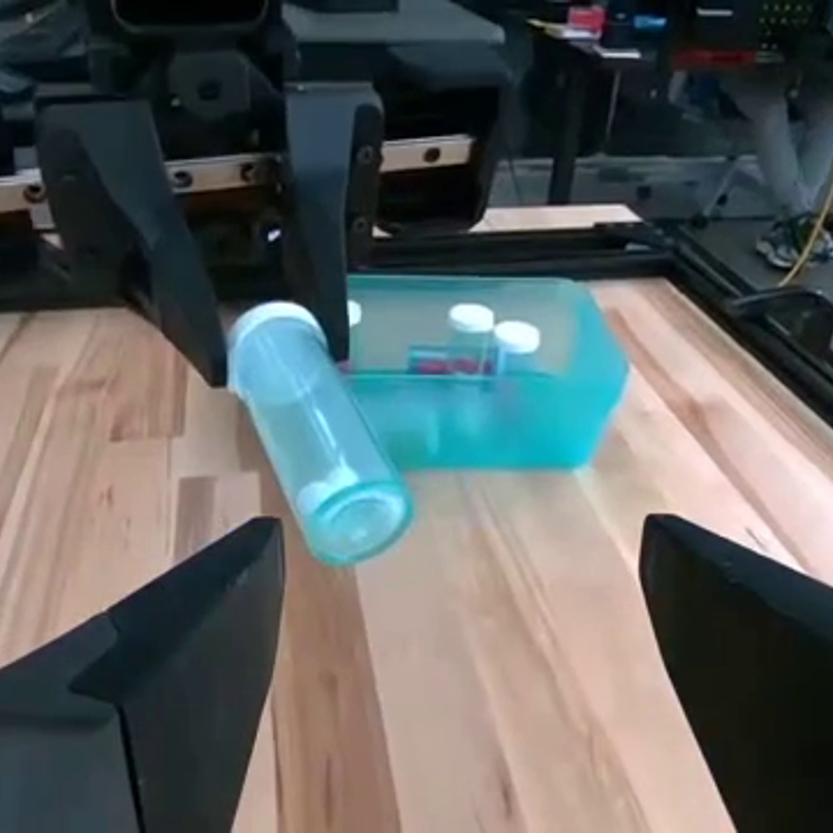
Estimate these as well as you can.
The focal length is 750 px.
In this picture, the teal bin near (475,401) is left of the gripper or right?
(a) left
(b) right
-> (b)
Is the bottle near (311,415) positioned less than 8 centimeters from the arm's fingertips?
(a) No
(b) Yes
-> (b)
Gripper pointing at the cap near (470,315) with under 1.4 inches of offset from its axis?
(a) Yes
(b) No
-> (b)
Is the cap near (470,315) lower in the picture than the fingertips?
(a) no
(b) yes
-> (a)
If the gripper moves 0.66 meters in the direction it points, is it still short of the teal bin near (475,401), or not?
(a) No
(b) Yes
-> (a)
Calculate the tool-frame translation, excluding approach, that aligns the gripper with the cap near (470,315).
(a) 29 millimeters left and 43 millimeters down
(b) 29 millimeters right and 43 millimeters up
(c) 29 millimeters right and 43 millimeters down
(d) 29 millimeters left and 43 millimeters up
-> (c)
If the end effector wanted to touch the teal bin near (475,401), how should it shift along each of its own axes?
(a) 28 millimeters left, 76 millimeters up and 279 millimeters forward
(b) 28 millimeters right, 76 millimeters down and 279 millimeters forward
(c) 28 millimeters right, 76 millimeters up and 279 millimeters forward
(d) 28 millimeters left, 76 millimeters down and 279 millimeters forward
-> (b)
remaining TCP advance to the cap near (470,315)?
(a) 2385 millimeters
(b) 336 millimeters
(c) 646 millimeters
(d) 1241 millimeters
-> (b)
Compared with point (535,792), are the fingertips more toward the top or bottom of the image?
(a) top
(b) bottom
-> (a)
